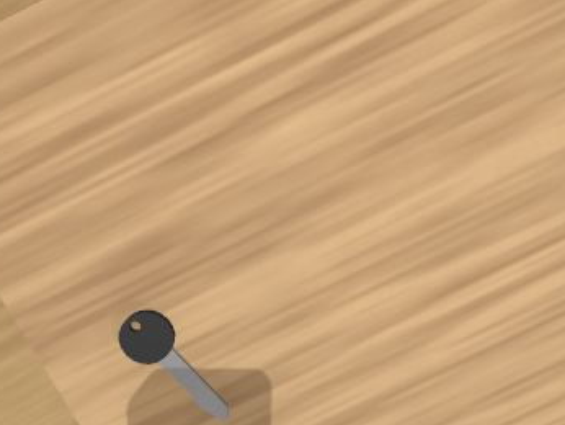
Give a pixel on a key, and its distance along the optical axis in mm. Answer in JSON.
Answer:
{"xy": [164, 353], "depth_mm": 266}

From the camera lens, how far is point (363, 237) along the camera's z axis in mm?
260

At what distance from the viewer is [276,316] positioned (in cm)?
26.6

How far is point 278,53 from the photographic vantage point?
9.81 inches

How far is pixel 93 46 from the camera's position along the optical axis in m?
0.25

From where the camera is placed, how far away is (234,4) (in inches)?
9.71

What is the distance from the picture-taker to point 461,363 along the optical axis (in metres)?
0.27

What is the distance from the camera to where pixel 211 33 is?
249 mm

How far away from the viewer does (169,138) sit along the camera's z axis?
0.838ft
